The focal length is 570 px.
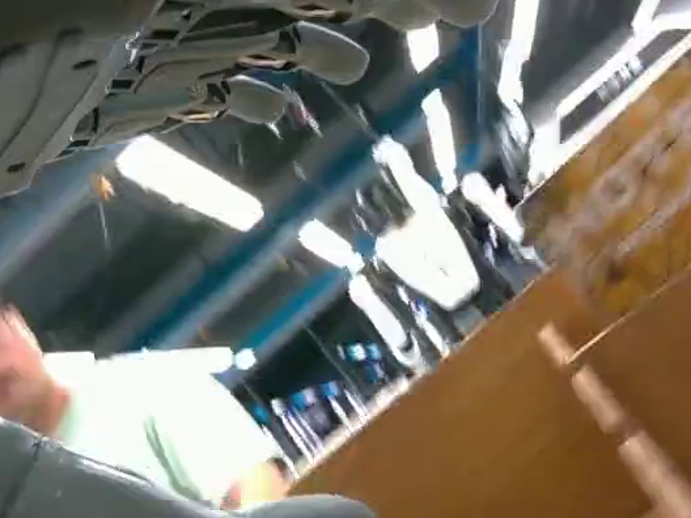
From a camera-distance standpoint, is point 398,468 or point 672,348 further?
point 398,468

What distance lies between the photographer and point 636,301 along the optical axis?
4.59 inches

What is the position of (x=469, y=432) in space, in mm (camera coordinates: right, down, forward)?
(33, 47, 151)

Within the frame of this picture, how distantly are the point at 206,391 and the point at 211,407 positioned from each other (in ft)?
0.104

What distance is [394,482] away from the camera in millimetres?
156

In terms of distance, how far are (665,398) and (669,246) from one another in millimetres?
31

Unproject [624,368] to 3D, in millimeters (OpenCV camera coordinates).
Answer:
(58, 23, 116)

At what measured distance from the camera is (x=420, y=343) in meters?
1.905

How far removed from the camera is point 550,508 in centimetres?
14.7

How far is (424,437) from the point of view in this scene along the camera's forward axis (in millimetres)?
154

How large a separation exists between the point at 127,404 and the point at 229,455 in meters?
0.192

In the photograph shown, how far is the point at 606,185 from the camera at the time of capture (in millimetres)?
117

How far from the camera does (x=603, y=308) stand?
0.387 ft

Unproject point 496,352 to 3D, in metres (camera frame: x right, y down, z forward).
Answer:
(0.040, 0.025, 0.149)

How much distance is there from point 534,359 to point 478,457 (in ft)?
0.101

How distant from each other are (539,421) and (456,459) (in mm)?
25

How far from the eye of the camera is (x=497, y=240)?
6.281 ft

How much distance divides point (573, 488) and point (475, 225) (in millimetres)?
1877

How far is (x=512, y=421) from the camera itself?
14.8cm
